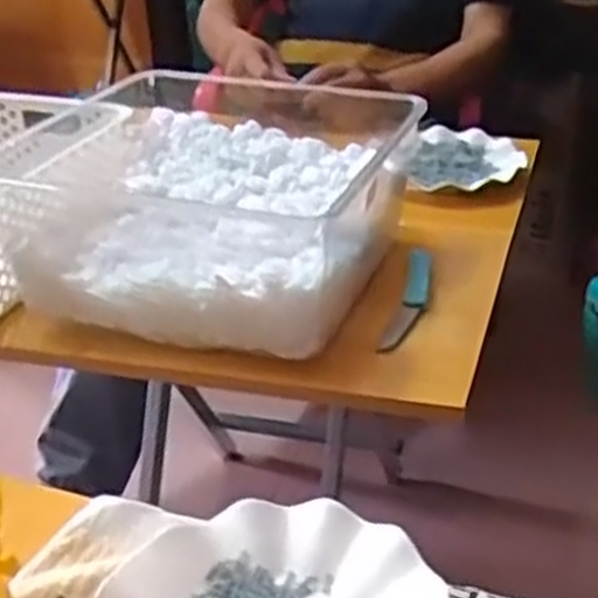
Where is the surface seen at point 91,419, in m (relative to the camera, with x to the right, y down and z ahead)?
(-0.268, 0.158, 1.232)

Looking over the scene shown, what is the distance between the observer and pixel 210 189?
829 mm

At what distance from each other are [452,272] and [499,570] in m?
0.700

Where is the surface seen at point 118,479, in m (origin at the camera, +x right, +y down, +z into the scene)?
(-0.237, 0.240, 1.247)

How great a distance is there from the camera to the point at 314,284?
66.6 centimetres

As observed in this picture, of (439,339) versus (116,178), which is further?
(116,178)

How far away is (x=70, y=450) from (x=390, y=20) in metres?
0.793

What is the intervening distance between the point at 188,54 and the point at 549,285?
94.6 cm

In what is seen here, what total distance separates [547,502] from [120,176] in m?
0.853

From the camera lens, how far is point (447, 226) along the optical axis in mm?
932

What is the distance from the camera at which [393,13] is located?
4.636 feet

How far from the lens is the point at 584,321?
137.4 cm

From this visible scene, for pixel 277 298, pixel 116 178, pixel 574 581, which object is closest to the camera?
pixel 277 298

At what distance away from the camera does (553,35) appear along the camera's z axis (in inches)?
56.49

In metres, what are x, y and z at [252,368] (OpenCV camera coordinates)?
(-0.035, 0.054, 0.718)

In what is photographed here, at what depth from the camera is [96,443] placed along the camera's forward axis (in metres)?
1.241

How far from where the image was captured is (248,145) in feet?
2.904

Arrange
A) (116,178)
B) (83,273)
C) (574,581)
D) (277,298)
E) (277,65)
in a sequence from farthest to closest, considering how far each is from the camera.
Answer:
(574,581) > (277,65) > (116,178) > (83,273) > (277,298)

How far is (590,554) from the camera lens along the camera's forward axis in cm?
135.6

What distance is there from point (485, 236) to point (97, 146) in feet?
1.258

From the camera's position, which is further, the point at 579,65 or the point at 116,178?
the point at 579,65

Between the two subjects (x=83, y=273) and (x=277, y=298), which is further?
(x=83, y=273)

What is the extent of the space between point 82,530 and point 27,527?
53mm
